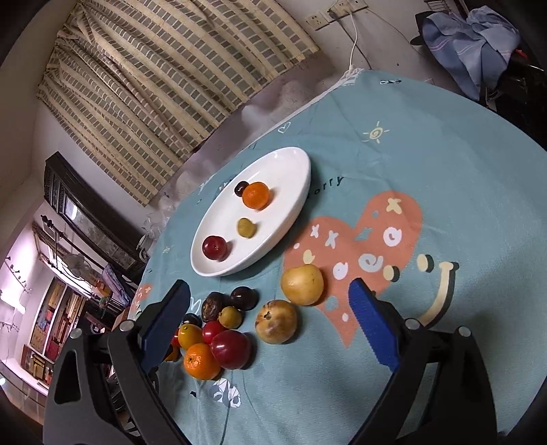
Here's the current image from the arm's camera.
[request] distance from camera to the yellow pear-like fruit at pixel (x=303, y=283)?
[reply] The yellow pear-like fruit at pixel (x=303, y=283) sits about 16.9 centimetres away.
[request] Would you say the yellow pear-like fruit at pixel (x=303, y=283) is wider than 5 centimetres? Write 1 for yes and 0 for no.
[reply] 0
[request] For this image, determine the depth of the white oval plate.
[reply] The camera is 34.7 centimetres from the white oval plate.
